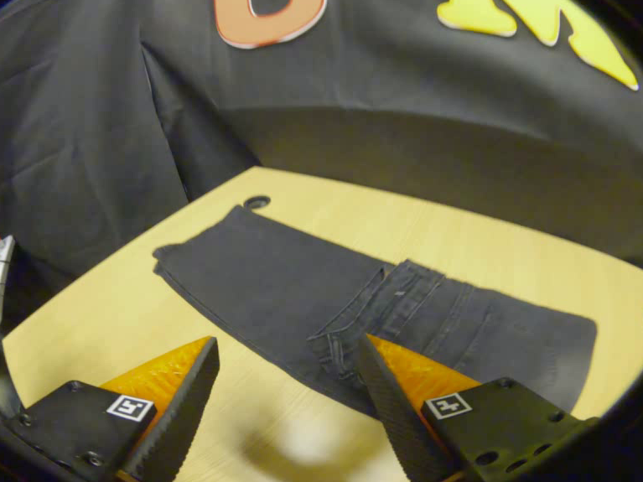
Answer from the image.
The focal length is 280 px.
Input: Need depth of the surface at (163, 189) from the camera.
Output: 767 mm
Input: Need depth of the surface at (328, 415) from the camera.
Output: 196 mm
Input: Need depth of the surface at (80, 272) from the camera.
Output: 755 mm
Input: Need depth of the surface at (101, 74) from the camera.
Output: 470 mm
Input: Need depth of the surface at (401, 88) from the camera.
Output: 358 mm
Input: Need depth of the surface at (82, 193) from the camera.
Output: 684 mm
